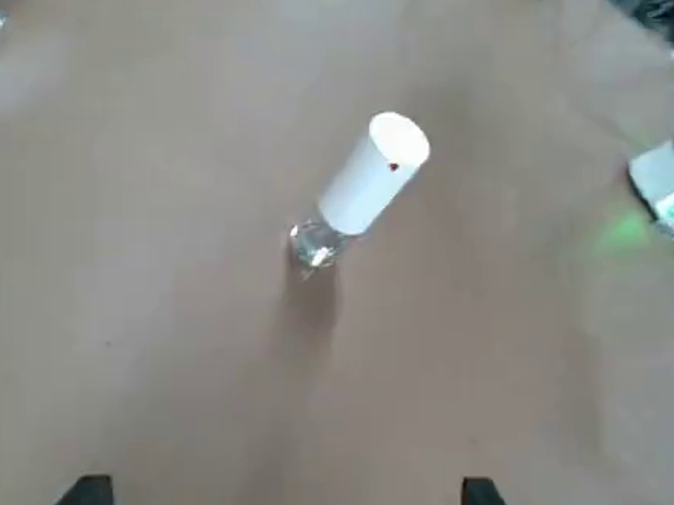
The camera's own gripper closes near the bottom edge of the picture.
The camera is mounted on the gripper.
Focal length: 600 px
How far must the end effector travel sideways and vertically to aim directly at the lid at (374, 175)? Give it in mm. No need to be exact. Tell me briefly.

Move the gripper 46 mm right and 108 mm up.

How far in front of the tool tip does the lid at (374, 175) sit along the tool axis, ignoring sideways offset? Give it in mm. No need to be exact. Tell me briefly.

Looks like 386 mm.

